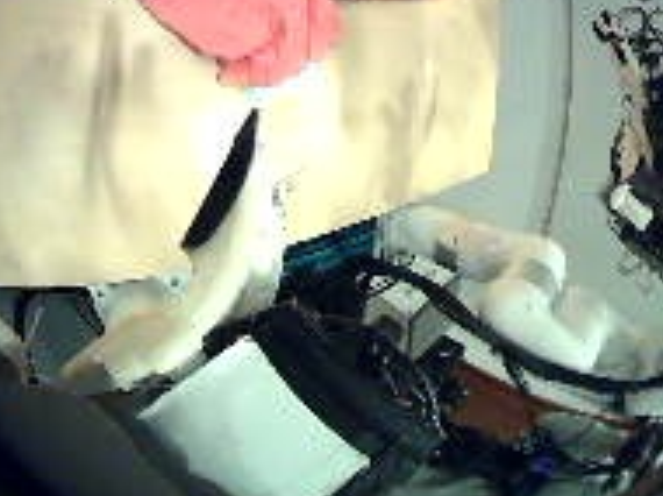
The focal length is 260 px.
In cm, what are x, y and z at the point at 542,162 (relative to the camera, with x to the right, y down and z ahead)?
(86.4, -26.1, 85.7)

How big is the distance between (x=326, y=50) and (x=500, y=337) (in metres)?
0.419

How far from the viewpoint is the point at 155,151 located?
0.703 feet

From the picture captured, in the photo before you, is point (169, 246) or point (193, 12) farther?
point (169, 246)

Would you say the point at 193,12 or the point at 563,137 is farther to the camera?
the point at 563,137

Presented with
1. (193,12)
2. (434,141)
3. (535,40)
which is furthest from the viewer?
(535,40)

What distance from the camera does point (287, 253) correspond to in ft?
1.411

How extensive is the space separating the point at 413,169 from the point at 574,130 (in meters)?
0.855

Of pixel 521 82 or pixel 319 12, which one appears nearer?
pixel 319 12

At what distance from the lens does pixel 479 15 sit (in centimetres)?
37.5

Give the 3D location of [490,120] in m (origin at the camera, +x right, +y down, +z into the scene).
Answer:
(0.429, -0.303, 0.573)

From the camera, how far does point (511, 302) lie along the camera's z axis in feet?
0.999

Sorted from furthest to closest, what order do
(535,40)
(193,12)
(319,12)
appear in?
(535,40)
(319,12)
(193,12)

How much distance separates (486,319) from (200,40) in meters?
0.442

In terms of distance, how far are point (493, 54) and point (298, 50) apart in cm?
59.6

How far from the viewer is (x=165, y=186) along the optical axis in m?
0.237

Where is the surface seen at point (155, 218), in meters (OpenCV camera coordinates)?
(-0.175, -0.014, 0.247)

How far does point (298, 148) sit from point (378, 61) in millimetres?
171

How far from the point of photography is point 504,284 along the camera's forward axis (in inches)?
12.53

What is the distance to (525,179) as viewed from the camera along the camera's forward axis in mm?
946

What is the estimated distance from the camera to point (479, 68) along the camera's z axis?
1.476 ft

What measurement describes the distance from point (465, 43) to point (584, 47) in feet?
2.320

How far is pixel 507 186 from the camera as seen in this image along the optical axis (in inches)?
40.04
